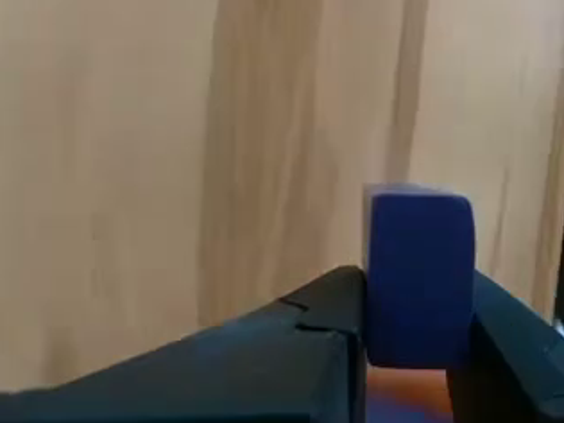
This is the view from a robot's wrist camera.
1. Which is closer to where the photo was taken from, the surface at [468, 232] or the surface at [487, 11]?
surface at [468, 232]
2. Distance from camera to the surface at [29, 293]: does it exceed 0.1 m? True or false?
true
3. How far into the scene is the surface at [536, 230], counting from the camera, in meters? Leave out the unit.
0.328
